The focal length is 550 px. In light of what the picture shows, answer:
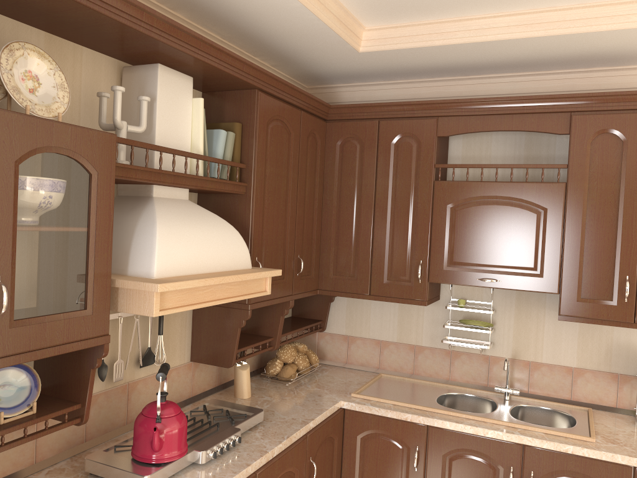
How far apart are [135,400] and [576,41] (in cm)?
234

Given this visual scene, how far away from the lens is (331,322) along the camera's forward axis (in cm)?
332

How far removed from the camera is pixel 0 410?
1.50 metres

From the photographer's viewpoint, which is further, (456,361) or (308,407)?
(456,361)

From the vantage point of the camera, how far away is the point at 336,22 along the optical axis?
7.67 feet

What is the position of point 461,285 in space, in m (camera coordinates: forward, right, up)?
(2.70, 0.70, -0.23)

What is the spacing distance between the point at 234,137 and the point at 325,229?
0.85 meters

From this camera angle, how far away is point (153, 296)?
165cm

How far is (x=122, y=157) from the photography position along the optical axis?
1.84m

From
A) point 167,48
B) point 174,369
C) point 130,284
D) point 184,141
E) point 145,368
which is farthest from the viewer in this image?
point 174,369

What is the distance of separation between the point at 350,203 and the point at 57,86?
1.67 metres

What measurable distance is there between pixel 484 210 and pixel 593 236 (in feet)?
1.60

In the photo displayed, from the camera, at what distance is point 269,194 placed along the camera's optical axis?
8.15 feet

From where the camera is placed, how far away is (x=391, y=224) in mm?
2853

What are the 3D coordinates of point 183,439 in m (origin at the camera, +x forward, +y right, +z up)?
(1.81, -0.44, -0.66)

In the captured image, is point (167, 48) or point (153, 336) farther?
point (153, 336)

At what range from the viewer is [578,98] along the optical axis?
246 cm

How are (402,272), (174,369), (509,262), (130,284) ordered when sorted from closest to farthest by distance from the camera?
(130,284), (174,369), (509,262), (402,272)

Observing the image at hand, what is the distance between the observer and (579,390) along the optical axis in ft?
9.03

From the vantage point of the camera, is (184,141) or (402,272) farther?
(402,272)

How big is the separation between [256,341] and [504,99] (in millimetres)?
1637

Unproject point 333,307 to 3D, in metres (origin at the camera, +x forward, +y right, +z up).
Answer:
(3.32, 0.09, -0.41)

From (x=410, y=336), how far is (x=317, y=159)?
1124mm
